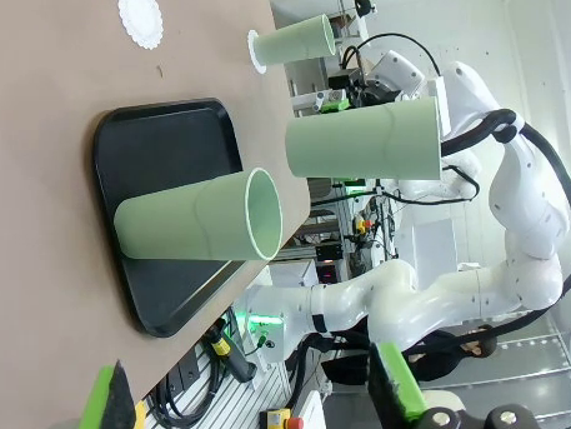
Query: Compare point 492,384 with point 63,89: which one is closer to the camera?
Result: point 63,89
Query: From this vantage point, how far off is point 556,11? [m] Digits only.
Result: 3.32
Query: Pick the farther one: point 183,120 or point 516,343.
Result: point 516,343
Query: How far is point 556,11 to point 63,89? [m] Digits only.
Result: 4.34
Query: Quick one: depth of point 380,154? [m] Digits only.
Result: 0.46
